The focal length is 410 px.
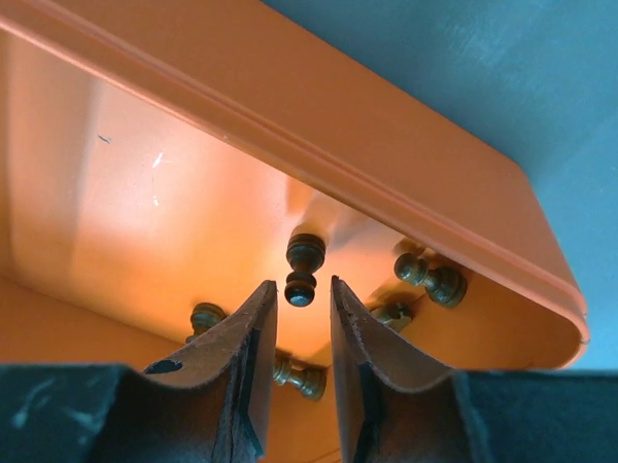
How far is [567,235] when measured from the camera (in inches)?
5.86

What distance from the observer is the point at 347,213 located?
0.493ft

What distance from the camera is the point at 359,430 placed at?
0.220ft

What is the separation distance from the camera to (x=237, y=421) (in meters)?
0.065

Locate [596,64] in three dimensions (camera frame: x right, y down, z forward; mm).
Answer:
(78, -45, 107)

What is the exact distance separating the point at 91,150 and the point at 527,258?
142 mm

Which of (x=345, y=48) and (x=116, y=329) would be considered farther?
(x=116, y=329)

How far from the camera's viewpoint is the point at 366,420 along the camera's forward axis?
6.1 centimetres

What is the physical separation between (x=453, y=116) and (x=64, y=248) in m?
0.172

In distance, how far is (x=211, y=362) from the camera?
7.6 cm

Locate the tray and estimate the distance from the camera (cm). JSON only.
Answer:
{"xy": [430, 278], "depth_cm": 15.5}

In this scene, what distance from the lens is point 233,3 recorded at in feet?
0.314

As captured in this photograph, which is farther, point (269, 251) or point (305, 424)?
point (305, 424)

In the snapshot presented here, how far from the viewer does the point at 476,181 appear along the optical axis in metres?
0.102

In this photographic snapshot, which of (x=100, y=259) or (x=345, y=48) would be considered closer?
(x=345, y=48)

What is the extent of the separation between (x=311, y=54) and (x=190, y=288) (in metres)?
0.131

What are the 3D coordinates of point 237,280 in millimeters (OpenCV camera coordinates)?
(-33, 22, 185)

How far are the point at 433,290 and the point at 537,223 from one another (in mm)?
58
